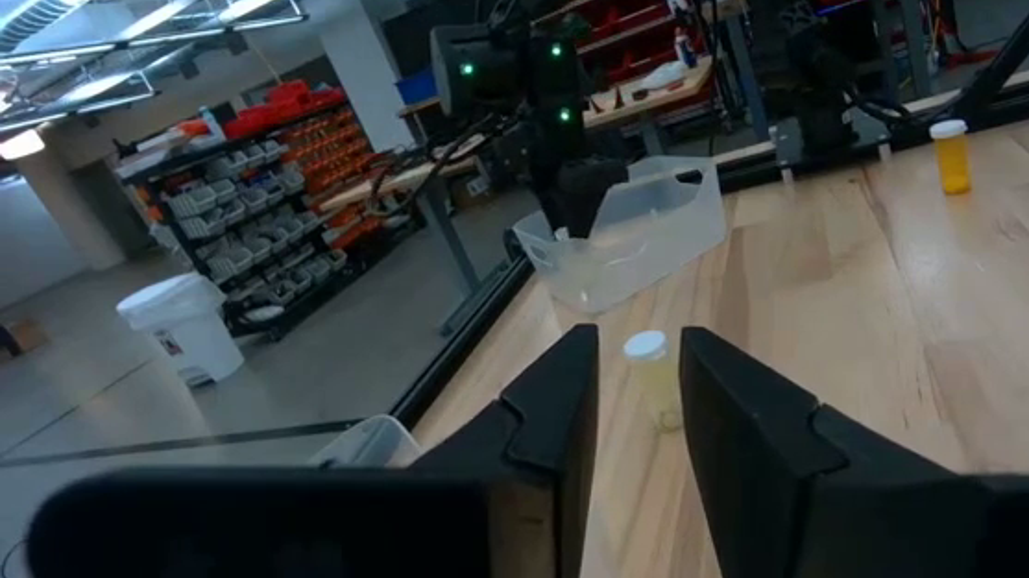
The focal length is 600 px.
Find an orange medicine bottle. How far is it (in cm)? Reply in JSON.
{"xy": [950, 132], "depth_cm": 51.0}
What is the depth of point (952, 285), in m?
0.409
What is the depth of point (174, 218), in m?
3.582
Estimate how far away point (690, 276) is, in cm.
57.1
